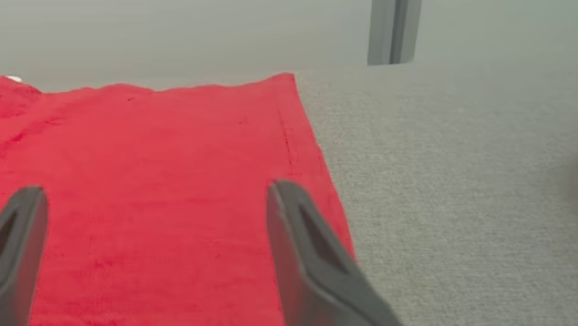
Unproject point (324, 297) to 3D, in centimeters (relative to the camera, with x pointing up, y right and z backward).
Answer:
(-2.0, 0.5, -8.5)

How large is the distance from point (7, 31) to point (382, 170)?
0.630 metres

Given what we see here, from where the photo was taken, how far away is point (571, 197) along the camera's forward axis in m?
0.331

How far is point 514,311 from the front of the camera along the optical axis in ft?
0.849

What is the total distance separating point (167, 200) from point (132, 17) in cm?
51.3

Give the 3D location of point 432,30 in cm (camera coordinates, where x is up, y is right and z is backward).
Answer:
(17.7, 18.4, -79.8)

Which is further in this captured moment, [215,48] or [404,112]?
[215,48]

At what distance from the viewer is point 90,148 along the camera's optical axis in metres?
0.351

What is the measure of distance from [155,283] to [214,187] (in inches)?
3.18

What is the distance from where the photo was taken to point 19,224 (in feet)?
0.285

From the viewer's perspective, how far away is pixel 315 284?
0.287ft

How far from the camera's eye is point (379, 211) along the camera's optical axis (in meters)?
0.309

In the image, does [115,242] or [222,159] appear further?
[222,159]

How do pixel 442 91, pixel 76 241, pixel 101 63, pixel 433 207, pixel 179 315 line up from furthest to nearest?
1. pixel 101 63
2. pixel 442 91
3. pixel 433 207
4. pixel 76 241
5. pixel 179 315

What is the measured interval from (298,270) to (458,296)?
19.0cm

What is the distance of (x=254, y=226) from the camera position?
0.951 ft

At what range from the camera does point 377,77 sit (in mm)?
484

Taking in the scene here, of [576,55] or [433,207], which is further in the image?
[576,55]

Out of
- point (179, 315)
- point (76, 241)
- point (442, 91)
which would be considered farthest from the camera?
point (442, 91)

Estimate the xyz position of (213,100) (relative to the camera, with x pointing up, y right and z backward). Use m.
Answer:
(0.049, -0.059, -0.428)

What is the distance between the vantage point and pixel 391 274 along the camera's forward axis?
270 mm

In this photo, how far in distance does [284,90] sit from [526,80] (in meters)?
0.186

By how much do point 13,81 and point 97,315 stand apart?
0.264 metres
